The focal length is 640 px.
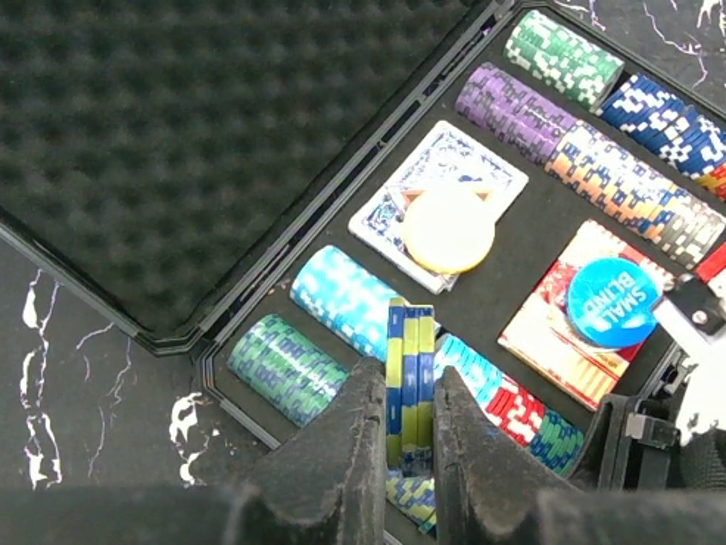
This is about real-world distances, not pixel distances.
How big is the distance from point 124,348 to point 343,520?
38.1 cm

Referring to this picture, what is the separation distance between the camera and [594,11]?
0.48 m

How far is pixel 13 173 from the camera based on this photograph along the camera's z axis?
1.090 ft

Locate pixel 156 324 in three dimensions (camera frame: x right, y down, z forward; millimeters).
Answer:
(-113, 29, 362)

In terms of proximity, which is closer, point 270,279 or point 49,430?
point 270,279

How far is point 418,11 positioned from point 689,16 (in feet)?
0.73

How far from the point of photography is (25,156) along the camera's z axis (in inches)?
13.16

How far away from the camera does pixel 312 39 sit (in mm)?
381

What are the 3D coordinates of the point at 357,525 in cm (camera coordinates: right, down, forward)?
(-0.1, 3.0, 7.5)

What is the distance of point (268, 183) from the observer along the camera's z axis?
14.87 inches

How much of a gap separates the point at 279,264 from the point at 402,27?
0.558ft

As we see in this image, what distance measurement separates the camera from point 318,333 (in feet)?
1.16

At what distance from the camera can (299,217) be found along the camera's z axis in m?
0.38

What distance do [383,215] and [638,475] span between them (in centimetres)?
19.8

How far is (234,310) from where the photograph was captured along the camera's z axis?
366 millimetres

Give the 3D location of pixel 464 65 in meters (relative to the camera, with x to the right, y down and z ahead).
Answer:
(0.064, -0.129, 0.400)

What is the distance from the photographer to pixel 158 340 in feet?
1.14

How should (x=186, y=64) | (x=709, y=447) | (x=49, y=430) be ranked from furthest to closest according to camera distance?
1. (x=49, y=430)
2. (x=186, y=64)
3. (x=709, y=447)

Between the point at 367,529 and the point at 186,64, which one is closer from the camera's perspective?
the point at 367,529

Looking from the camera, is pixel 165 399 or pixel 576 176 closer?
pixel 576 176

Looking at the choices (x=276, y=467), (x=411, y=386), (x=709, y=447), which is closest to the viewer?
(x=276, y=467)

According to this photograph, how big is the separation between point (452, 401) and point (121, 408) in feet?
1.11

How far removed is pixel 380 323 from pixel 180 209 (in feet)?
0.42
